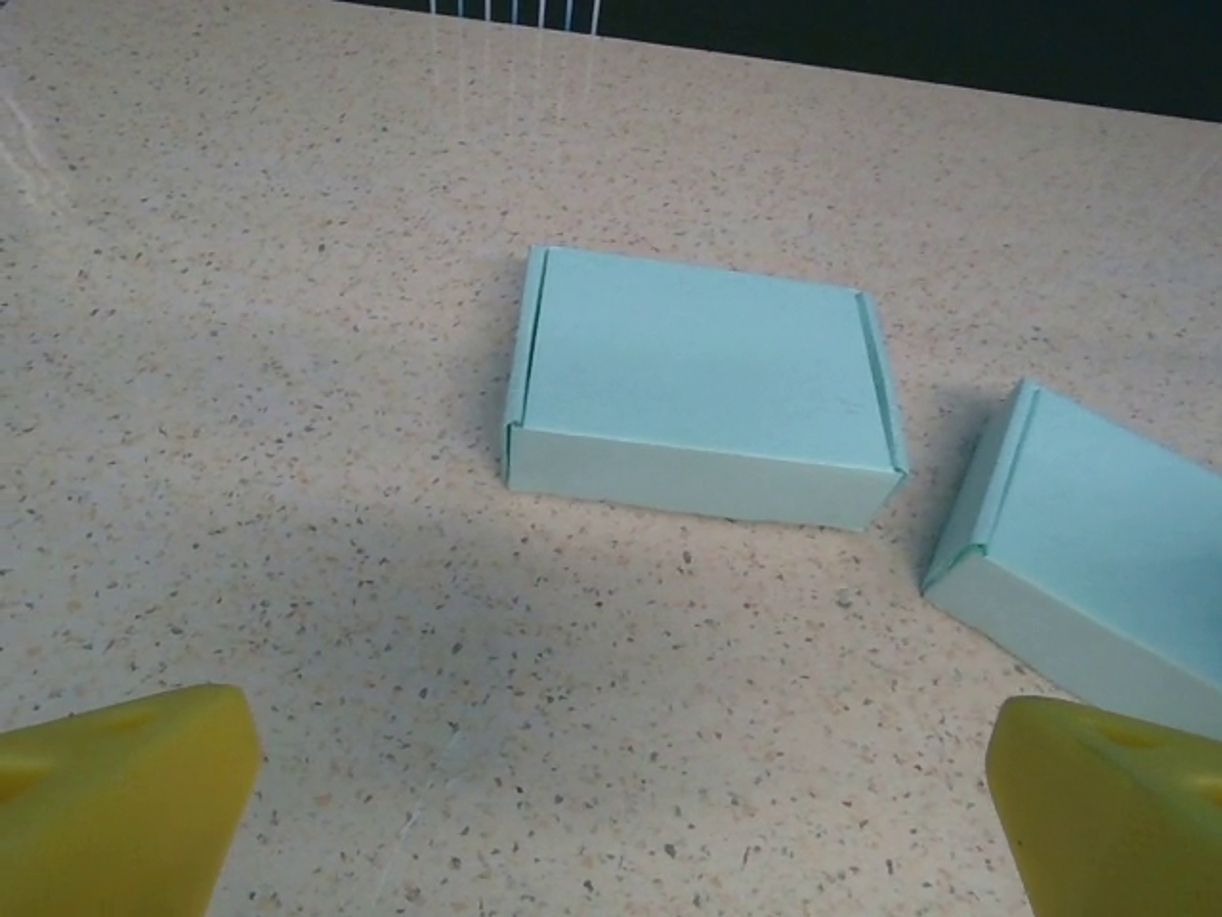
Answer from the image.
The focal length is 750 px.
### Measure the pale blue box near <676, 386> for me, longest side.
~154 mm.

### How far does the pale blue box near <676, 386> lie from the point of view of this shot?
~289 mm.

